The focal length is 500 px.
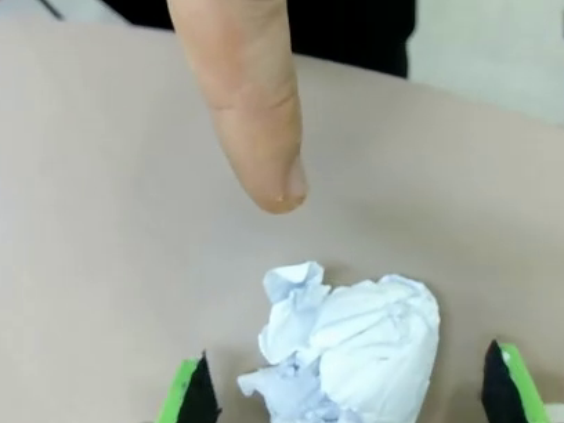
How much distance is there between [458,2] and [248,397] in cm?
119.8

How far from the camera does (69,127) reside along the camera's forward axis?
0.198 metres

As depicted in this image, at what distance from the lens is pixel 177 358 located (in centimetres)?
16.8

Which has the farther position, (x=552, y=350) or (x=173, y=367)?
(x=173, y=367)

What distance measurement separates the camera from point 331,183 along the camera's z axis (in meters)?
0.168

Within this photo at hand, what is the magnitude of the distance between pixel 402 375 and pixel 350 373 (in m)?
0.014

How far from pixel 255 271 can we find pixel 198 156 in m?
0.047

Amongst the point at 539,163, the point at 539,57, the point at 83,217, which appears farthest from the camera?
the point at 539,57

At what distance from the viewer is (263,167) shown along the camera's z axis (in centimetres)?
12.4

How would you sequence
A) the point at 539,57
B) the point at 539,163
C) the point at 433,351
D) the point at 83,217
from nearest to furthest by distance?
1. the point at 433,351
2. the point at 539,163
3. the point at 83,217
4. the point at 539,57

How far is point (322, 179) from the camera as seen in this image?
16.9 cm

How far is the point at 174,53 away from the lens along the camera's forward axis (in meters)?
0.192

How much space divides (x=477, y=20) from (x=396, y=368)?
1.178 metres

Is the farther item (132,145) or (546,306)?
(132,145)

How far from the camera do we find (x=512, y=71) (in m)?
1.053

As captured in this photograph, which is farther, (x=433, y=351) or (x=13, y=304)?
(x=13, y=304)

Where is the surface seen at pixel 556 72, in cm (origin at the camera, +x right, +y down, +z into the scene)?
(62.9, -33.0, 102.6)

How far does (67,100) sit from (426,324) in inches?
6.63

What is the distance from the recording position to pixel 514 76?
1.049 meters

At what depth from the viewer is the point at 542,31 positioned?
3.454ft

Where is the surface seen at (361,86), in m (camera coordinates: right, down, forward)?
(0.027, -0.044, 0.172)

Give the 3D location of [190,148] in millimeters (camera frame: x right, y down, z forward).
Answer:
(-34, -23, 182)

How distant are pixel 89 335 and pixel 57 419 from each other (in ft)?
0.127
